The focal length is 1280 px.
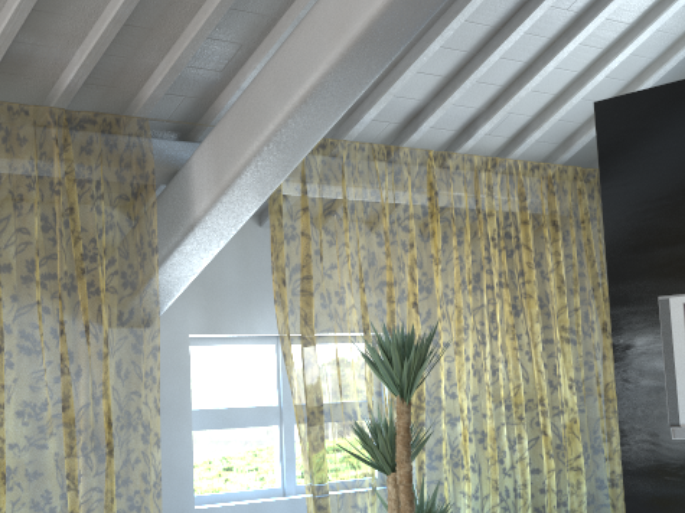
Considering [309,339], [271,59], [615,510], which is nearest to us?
[271,59]

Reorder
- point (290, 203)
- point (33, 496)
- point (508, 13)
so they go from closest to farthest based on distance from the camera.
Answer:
1. point (508, 13)
2. point (33, 496)
3. point (290, 203)

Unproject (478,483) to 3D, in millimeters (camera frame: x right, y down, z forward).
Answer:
(1365, 2290, 13083)

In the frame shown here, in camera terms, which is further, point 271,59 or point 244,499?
point 244,499

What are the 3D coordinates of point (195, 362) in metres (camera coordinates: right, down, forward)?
(-0.82, 0.59, 7.16)

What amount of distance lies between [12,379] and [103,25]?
5597 mm

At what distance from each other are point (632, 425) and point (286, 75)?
90.1 inches

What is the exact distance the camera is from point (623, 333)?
6.06 meters

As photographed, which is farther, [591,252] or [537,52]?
[591,252]

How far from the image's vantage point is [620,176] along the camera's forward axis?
6.10 meters

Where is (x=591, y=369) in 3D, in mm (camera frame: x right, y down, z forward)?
(2844, 1287, 14776)

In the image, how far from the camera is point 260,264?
24.1 ft

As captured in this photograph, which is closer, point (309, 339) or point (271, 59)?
point (271, 59)

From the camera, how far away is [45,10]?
525 centimetres

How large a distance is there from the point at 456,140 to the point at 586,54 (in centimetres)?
88

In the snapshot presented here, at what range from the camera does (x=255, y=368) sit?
24.4ft

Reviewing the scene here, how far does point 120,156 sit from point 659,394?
663cm

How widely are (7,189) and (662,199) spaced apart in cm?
673

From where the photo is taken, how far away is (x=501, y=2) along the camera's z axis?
632 cm

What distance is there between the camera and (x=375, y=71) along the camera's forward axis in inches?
213

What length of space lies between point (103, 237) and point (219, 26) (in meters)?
4.93

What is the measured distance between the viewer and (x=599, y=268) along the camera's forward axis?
50.3 ft

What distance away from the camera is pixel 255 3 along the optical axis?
5680 millimetres
